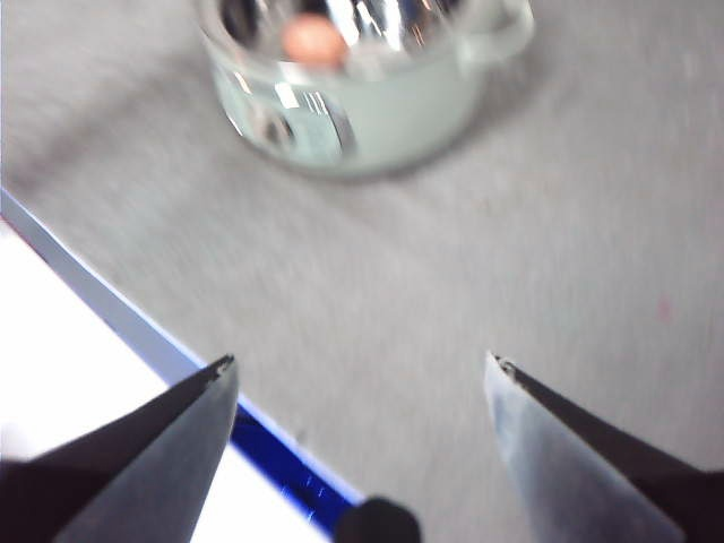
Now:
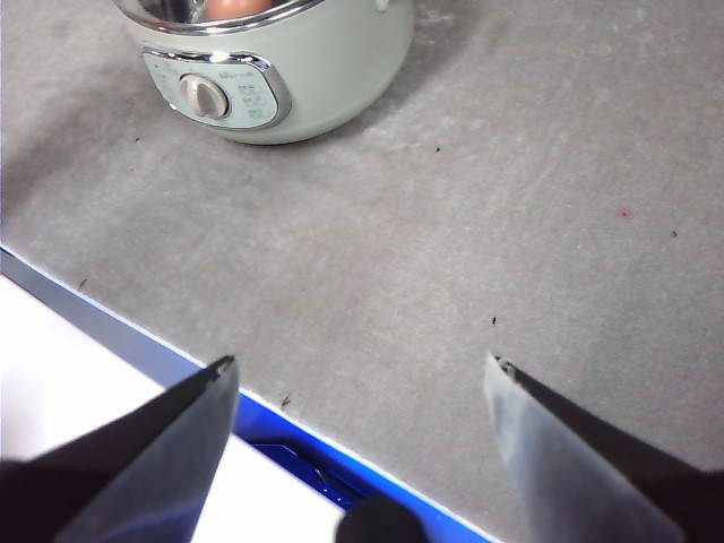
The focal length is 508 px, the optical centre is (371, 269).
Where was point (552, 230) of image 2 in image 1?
[587, 315]
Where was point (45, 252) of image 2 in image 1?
[84, 240]
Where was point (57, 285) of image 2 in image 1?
[92, 276]
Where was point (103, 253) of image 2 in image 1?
[142, 252]
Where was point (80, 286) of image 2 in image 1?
[116, 283]
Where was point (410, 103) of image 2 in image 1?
[465, 154]
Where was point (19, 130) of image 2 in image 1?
[72, 105]
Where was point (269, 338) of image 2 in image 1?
[294, 372]
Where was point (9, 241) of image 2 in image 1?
[47, 220]
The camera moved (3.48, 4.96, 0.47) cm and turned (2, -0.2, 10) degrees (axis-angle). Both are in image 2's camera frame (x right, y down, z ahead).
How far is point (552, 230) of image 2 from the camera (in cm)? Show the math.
Same point in image 1: (587, 315)
Lens distortion: small
With the camera's turn undone = (587, 315) rotated by (-2, 0.2, -10) degrees = (596, 294)
Disparity in y = 294 - 230 = 64 px
Pixels from centre = 294 - 269 = 25 px
Depth = (focal length * move down - pixels from centre * move ahead) / disparity = (508 * 4.96 - 25 * 0.47) / 64 = (2519.68 - 11.75) / 64 = 2507.93 / 64 = 39.2 cm
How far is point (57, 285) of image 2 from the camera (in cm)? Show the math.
Same point in image 1: (92, 276)
Lens distortion: small
With the camera's turn undone = (92, 276) rotated by (-2, 0.2, -10) degrees = (101, 342)
Disparity in y = 342 - 285 = 57 px
Pixels from centre = 342 - 269 = 73 px
Depth = (focal length * move down - pixels from centre * move ahead) / disparity = (508 * 4.96 - 73 * 0.47) / 57 = (2519.68 - 34.31) / 57 = 2485.37 / 57 = 43.6 cm
